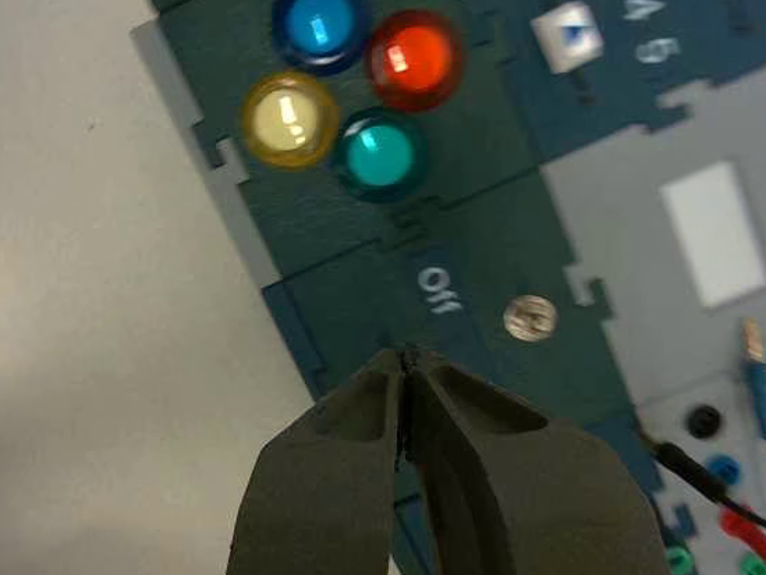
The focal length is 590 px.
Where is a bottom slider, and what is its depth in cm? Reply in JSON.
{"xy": [566, 38], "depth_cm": 18.2}
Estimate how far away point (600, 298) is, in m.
0.21
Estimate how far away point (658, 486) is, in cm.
22.7
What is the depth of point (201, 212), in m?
0.30
